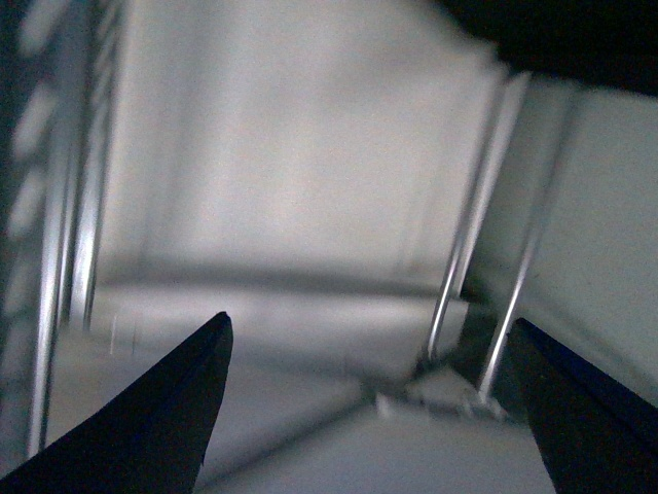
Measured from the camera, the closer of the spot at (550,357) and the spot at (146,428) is the spot at (146,428).
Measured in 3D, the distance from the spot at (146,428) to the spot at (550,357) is 8 cm.
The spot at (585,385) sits 8 cm from the camera.
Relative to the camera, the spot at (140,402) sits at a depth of 7 cm.
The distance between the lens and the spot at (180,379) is 8 cm.
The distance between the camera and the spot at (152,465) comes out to 7 cm.
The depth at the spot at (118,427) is 6 cm.
